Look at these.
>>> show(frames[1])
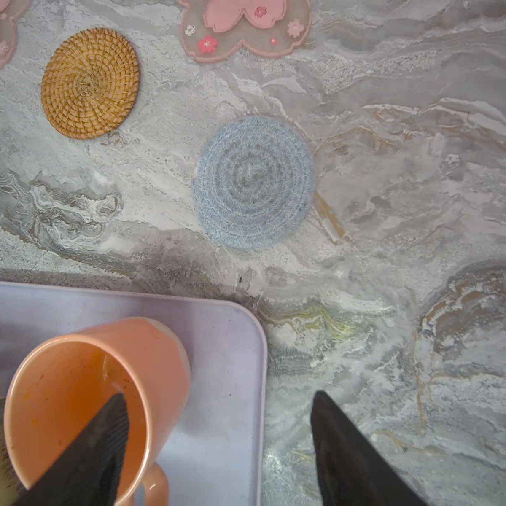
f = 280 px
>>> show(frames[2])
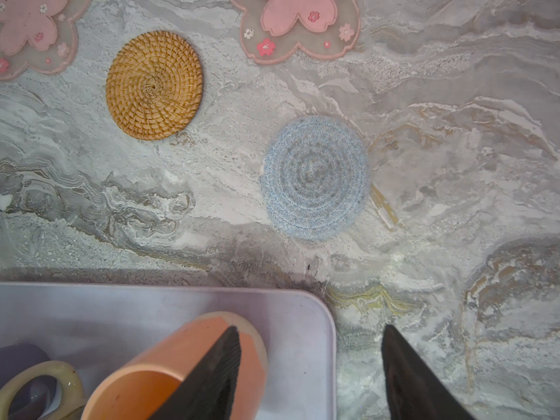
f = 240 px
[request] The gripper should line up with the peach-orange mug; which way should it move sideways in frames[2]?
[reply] left
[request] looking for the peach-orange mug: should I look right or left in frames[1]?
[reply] left
